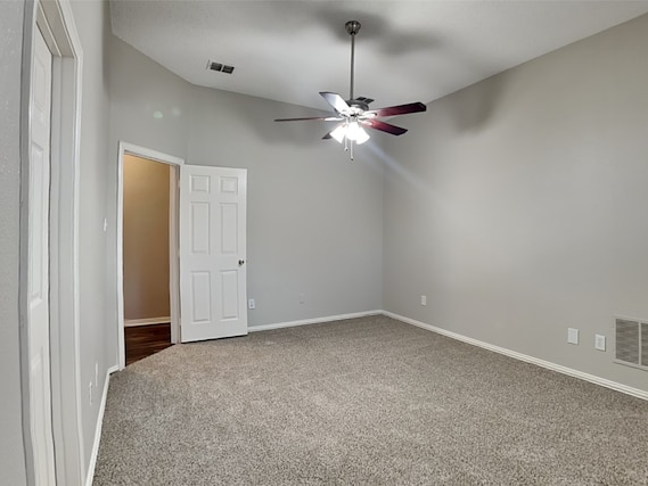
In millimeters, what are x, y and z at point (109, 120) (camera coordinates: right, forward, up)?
(-1865, 3453, 1074)

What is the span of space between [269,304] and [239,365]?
1.43 m

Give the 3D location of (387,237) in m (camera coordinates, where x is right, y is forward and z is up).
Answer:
(0.96, 5.78, 0.09)

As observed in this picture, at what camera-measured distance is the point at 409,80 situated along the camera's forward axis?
434cm

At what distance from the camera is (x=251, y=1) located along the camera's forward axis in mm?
2923

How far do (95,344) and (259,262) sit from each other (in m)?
2.61

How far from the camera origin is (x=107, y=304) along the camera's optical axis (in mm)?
3579

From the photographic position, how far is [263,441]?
7.79 feet

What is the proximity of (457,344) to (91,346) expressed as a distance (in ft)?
11.7

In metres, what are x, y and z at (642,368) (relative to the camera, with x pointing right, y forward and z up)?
(2.50, 2.97, -0.98)

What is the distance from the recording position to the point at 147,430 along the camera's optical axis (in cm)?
251

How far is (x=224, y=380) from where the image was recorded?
3.33 m

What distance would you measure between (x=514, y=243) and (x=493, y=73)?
1827 mm

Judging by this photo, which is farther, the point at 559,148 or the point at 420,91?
the point at 420,91

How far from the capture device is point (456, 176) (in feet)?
15.2

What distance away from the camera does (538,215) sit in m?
3.72

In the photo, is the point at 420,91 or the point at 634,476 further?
the point at 420,91

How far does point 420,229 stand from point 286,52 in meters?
2.71

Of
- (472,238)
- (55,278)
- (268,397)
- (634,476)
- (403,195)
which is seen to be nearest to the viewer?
(55,278)

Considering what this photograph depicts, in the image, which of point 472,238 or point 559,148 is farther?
point 472,238

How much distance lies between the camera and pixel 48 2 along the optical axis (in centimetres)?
130

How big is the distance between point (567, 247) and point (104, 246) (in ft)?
13.1

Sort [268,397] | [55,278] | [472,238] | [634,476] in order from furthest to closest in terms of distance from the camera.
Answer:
1. [472,238]
2. [268,397]
3. [634,476]
4. [55,278]
